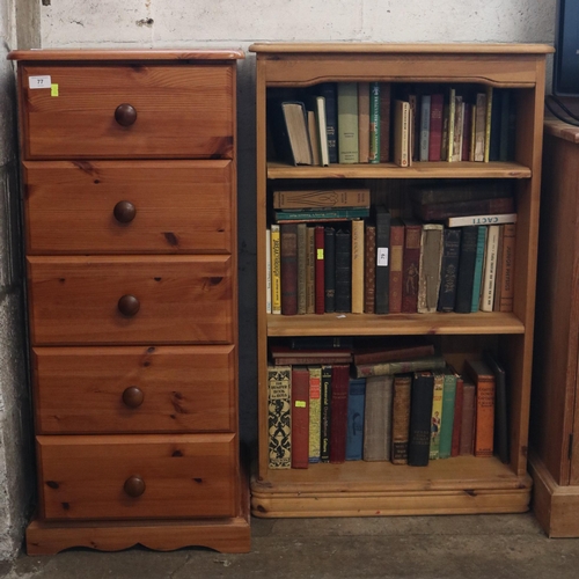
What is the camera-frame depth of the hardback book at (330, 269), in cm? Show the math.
Opposite edges: (329, 226), (329, 312)
Real size across the view ~ 22.7 cm
Size in the image = 312 - 226 = 86 px
Focal length ~ 890 px
Depth = focal length * real size / size in the image = 890 * 22.7 / 86 = 234.9 cm
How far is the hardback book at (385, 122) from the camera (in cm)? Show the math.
Opposite edges: (385, 83), (385, 162)
Real size across the view ~ 20.5 cm
Size in the image = 162 - 83 = 79 px
Depth = focal length * real size / size in the image = 890 * 20.5 / 79 = 230.9 cm
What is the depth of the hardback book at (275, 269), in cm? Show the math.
Opposite edges: (275, 224), (276, 314)
Real size across the view ~ 23.6 cm
Size in the image = sqrt((276 - 275)**2 + (314 - 224)**2) = 90 px
Depth = focal length * real size / size in the image = 890 * 23.6 / 90 = 233.4 cm
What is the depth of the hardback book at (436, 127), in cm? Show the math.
Opposite edges: (437, 93), (434, 161)
Real size across the view ~ 17.7 cm
Size in the image = sqrt((437 - 434)**2 + (161 - 93)**2) = 68 px
Depth = focal length * real size / size in the image = 890 * 17.7 / 68 = 231.7 cm
